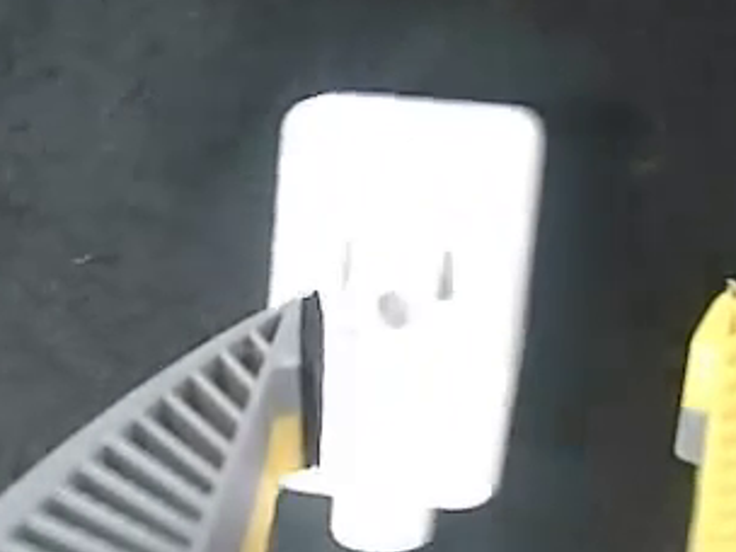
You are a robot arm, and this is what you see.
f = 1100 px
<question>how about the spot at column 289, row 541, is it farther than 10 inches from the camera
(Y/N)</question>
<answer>N.</answer>
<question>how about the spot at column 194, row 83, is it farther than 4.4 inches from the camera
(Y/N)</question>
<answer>Y.</answer>
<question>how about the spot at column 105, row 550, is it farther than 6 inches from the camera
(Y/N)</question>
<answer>N.</answer>
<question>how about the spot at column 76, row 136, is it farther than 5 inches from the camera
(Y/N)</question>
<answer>Y.</answer>
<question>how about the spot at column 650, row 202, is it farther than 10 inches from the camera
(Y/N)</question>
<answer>N.</answer>
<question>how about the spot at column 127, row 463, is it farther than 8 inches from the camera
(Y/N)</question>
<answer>N.</answer>
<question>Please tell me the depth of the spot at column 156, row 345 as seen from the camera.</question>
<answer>6.3 inches.</answer>
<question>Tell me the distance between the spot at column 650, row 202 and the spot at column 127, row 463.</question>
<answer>3.1 inches.</answer>
